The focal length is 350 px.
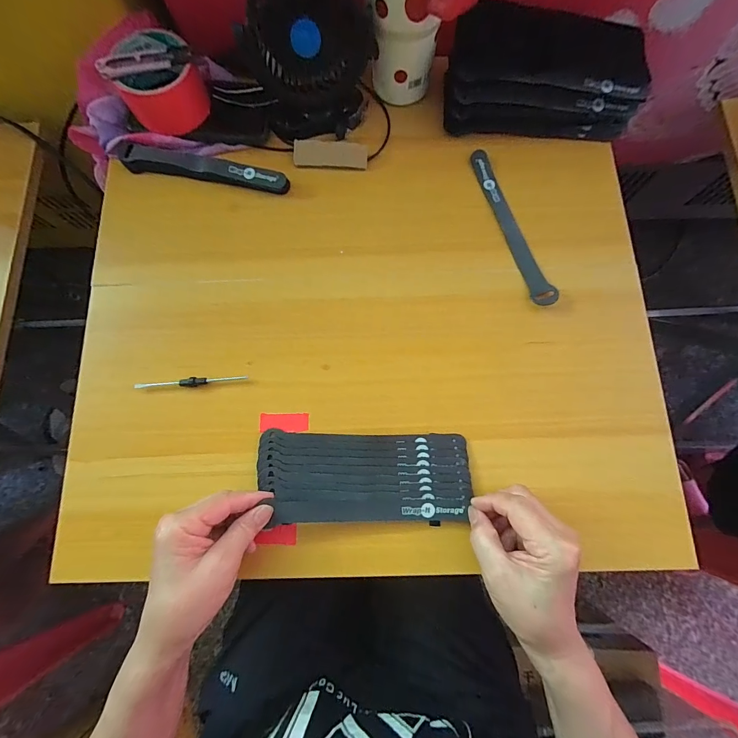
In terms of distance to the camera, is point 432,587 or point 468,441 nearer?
point 468,441

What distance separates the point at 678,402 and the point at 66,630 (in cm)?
145.8

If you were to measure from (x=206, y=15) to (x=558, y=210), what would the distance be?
0.46 metres

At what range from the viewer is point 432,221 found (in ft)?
1.30

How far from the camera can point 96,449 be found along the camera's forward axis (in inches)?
13.76

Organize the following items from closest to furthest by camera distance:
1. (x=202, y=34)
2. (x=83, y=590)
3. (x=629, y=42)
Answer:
(x=629, y=42) < (x=202, y=34) < (x=83, y=590)

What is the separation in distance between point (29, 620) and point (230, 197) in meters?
1.12

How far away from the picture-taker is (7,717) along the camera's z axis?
31.27 inches

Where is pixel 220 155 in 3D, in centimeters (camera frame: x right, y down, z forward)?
(-17.3, -24.9, 40.3)

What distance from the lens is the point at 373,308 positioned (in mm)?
371

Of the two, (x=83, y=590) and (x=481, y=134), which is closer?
(x=481, y=134)

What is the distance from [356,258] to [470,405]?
0.20 meters

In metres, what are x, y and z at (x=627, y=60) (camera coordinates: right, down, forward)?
(0.268, -0.320, 0.358)

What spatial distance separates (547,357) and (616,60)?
12.43 inches

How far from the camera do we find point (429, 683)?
1.157ft

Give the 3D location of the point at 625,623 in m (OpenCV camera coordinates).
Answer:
(0.595, 0.588, 0.799)

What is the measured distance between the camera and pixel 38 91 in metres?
0.91

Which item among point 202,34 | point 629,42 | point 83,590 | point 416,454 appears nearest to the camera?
point 416,454

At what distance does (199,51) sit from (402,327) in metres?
0.44

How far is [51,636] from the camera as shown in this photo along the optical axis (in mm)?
619

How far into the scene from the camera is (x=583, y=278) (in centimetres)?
36.0

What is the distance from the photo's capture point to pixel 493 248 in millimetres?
378

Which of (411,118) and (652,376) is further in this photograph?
(411,118)
